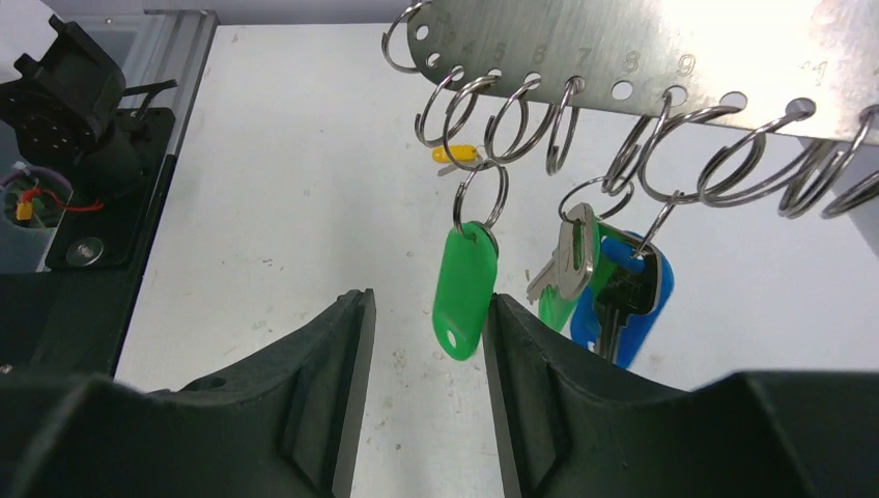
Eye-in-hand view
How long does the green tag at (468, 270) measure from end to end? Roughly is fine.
4 cm
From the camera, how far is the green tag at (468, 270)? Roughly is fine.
14 cm
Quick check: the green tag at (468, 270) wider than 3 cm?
no
